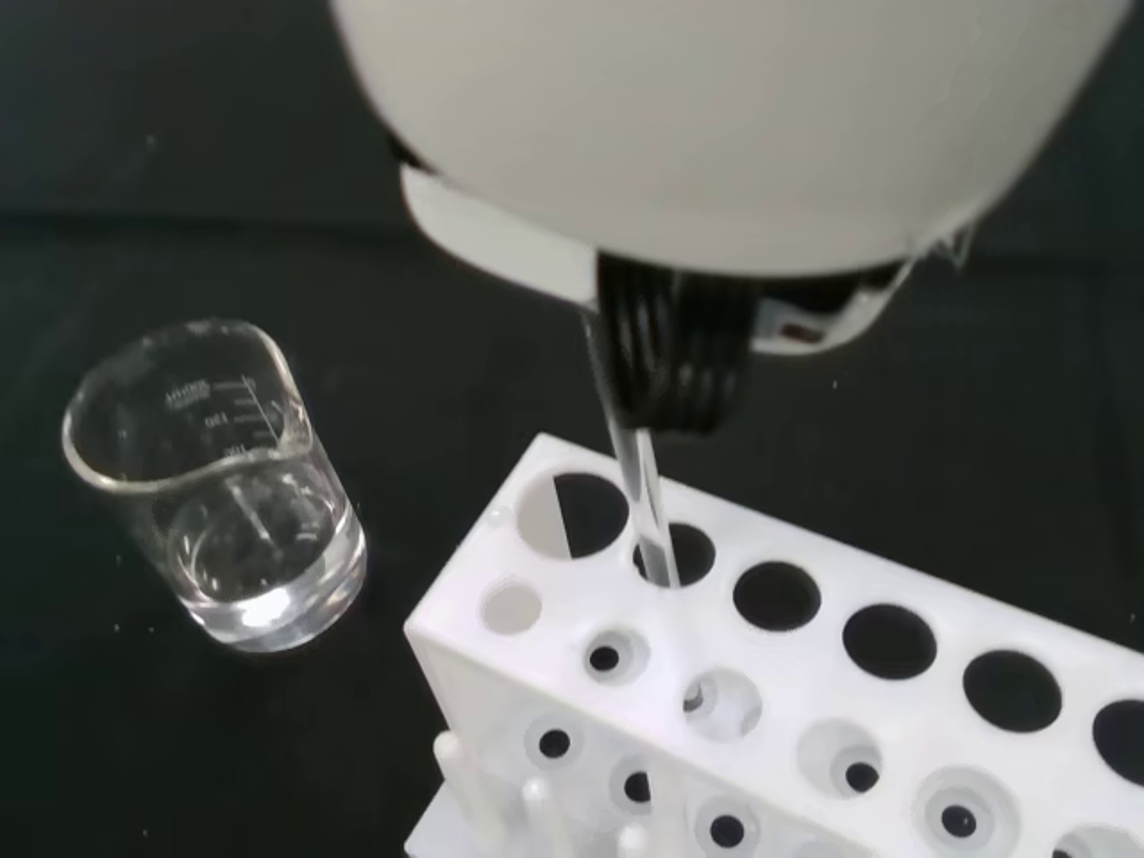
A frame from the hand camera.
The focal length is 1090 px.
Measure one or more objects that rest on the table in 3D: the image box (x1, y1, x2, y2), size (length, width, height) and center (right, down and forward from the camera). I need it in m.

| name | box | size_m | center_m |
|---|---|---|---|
| glass beaker | [63, 320, 366, 652] | [0.067, 0.066, 0.100] | [-0.112, 0.023, 0.365] |

